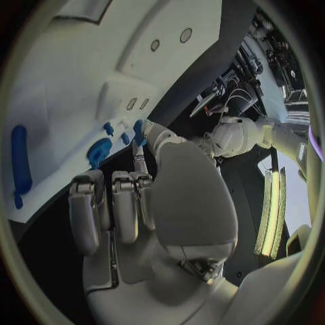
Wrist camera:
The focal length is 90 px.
Estimate the distance from the camera to the point at [85, 106]. Measure in millimetres. Reply in plain English.
=> Maybe 77 millimeters.
Estimate the distance from the camera to the blue gear located at [100, 151]. Measure in millimetres. Reply in plain English.
=> Maybe 170 millimeters.
Estimate the distance from the camera to the point at [208, 99]. Measure in millimetres. Reply in plain English.
=> Maybe 1168 millimeters.
Estimate the distance from the camera to the point at [177, 65]. Measure in millimetres. Reply in plain English.
=> Maybe 132 millimeters.
Estimate the distance from the camera to the point at [168, 62]. Measure in millimetres. Reply in plain English.
=> Maybe 112 millimeters.
Estimate the distance from the camera to the point at [202, 104]. Measure in millimetres. Reply in plain English.
=> Maybe 1273 millimeters.
I need to know: is the point at [120, 129] nearer the camera than the point at [145, 99] is? Write 1 for yes and 0 for no.
=> 0
